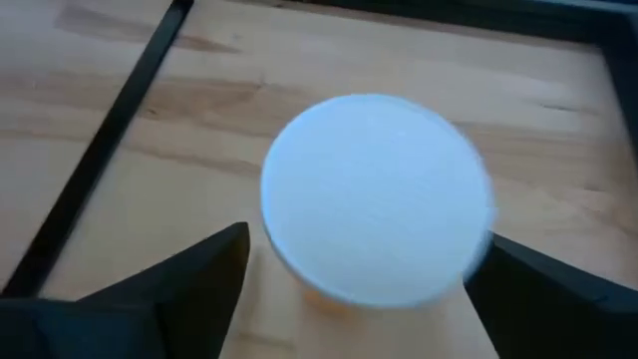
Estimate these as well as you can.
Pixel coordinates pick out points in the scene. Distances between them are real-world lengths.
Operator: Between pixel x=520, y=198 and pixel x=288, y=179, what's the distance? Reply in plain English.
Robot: It comes to 5.0 in.
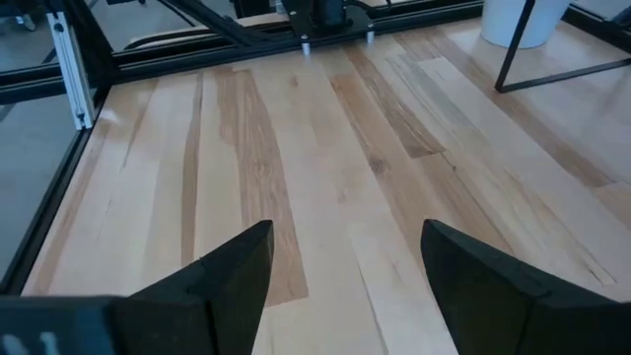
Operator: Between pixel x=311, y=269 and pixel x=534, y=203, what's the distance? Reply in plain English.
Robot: It comes to 8.1 in.
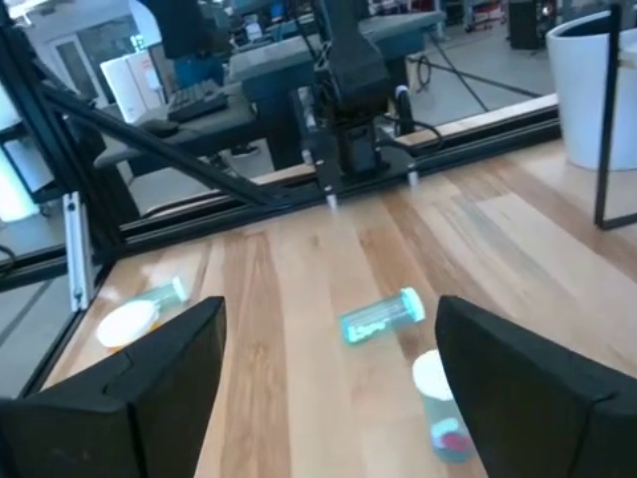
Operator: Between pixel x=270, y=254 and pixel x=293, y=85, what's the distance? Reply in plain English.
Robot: It comes to 20.6 in.
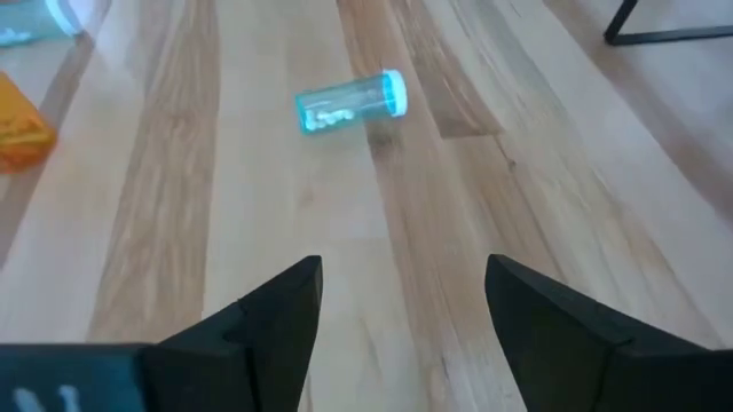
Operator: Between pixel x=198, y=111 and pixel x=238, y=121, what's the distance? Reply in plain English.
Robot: It comes to 1.1 in.
